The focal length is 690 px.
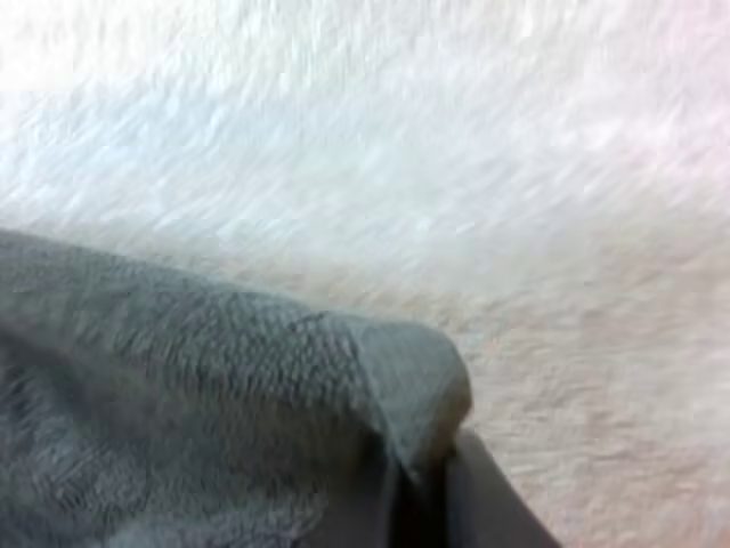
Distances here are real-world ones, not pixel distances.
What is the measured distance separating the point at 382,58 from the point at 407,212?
5.9cm

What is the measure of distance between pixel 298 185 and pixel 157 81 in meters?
0.064

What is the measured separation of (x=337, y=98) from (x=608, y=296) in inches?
4.52

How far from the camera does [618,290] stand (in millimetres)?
223

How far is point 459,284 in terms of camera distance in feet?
0.745

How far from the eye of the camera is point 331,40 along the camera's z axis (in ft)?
0.828

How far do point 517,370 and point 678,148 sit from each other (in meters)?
0.092

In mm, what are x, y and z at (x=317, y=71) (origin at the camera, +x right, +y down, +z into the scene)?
(-20, -77, 250)

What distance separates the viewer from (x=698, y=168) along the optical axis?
230 mm

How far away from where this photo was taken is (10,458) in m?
0.182

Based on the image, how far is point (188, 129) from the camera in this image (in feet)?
0.805

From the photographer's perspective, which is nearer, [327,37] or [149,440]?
[149,440]

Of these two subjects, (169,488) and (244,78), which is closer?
(169,488)

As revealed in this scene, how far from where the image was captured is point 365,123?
0.799 ft

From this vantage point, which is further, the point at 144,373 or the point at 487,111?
the point at 487,111

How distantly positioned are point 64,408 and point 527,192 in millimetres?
155

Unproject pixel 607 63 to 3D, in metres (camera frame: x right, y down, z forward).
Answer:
(0.081, -0.076, 0.242)

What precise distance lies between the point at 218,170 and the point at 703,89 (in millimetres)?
168

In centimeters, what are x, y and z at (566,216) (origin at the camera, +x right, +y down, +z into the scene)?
(6.4, -2.3, 23.0)

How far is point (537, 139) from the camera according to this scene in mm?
237

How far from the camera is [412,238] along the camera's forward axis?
0.761 ft
